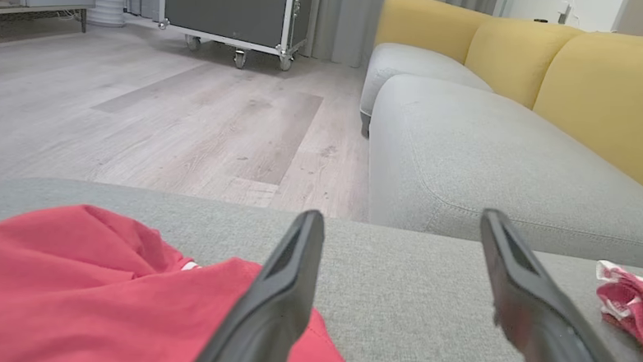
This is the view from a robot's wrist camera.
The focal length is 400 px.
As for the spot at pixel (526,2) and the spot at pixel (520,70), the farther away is the spot at pixel (526,2).
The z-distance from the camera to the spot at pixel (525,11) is 8.1 feet.
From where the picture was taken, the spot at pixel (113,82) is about 6.0 feet away.
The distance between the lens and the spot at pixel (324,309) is 0.8 feet.
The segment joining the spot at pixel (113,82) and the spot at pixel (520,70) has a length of 5.6 feet.
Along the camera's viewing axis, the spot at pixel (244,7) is 7.7 feet out.
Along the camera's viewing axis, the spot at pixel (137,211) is 1.1 feet out.
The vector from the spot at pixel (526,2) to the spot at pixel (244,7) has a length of 5.8 feet.
